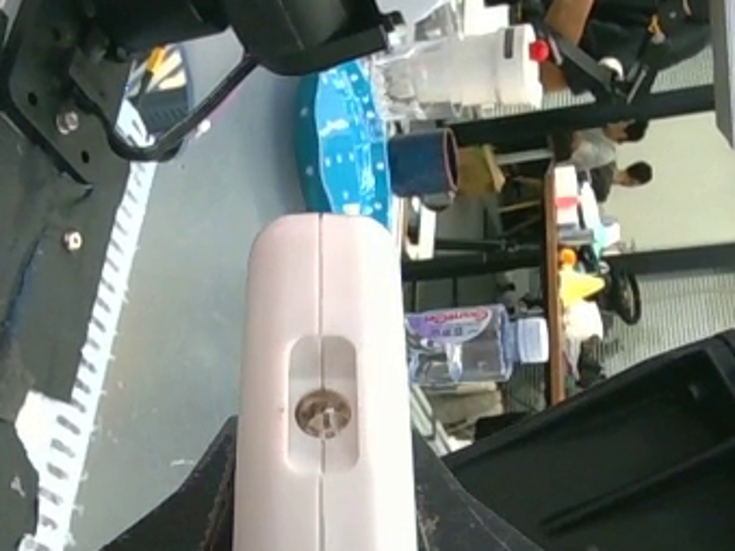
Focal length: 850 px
Input: I need the actual distance from the spot at 61,350 to the spot at 475,343, not the on-screen one.
Output: roughly 325 millimeters
Input: Find which of the spot at 475,343 and the spot at 44,111 lies farther from the camera.
Output: the spot at 475,343
Input: Please tell me whether the spot at 76,363 or the spot at 198,352 is farther from the camera.
Output: the spot at 198,352
Input: Which is more close to camera, the spot at 347,187 or the spot at 601,476?
Output: the spot at 601,476
